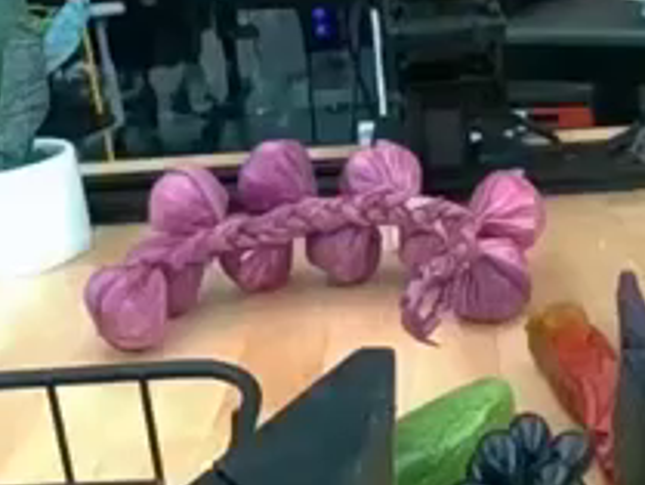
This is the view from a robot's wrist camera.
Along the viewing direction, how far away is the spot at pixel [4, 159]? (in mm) 789
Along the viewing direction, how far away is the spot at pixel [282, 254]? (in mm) 679
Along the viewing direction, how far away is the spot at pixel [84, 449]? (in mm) 519
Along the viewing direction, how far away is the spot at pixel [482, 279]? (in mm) 592
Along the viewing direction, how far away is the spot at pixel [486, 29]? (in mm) 681
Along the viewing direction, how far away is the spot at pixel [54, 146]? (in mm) 833
